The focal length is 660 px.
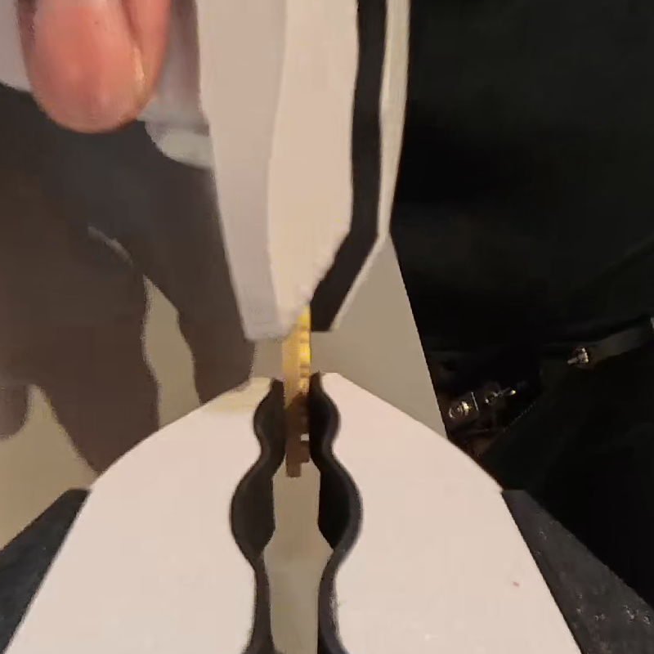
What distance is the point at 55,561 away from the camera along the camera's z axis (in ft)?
0.25

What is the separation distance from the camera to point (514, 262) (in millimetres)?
257

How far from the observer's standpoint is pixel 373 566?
0.08 meters

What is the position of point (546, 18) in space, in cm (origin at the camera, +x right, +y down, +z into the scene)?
(7.9, -10.5, 26.4)

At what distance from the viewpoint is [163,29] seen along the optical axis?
0.311 feet

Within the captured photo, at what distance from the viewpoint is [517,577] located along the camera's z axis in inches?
3.05

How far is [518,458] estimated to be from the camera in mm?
251

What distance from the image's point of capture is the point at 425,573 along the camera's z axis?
7.7 cm

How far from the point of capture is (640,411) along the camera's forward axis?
0.737ft

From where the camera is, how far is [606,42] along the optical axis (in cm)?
24.8
